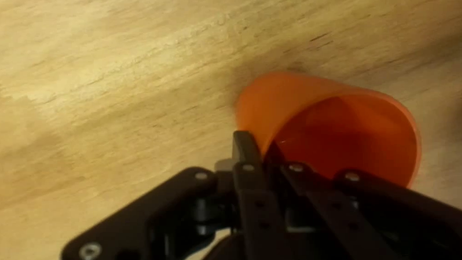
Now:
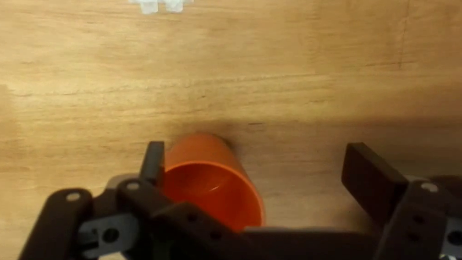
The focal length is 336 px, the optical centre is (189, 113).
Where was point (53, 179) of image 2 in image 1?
[114, 179]
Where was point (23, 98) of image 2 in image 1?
[49, 104]
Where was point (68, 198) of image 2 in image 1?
on the gripper
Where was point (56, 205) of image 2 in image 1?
on the gripper
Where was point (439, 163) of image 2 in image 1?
out of view
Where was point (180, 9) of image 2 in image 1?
out of view
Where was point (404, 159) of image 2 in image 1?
out of view
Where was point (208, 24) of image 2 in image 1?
out of view
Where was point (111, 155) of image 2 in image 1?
[164, 133]
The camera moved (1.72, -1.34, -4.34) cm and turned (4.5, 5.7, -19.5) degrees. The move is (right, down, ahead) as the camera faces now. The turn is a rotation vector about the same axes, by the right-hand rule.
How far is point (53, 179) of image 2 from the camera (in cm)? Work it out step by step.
Match in image 1: (114, 179)
Lens distortion: small
Corrected for the turn = (114, 179) rotated by (-4.5, -5.7, 19.5) degrees = (54, 173)
Parallax in y = 173 - 179 = -6 px, too small to triangulate
Estimated depth ≈ 29.7 cm
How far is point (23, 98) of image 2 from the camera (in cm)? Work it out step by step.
Match in image 1: (49, 104)
Lens distortion: small
Corrected for the turn = (49, 104) rotated by (-4.5, -5.7, 19.5) degrees = (17, 76)
Parallax in y = 76 - 98 = -22 px
Pixels from centre = 76 - 113 = -37 px
Depth = (focal length · move down - pixels from centre · move ahead) / parallax = (336 · (-1.34) - (-37) · (-4.34)) / (-22) = (-450.24 - 160.58) / (-22) = -610.82 / (-22) = 27.8 cm
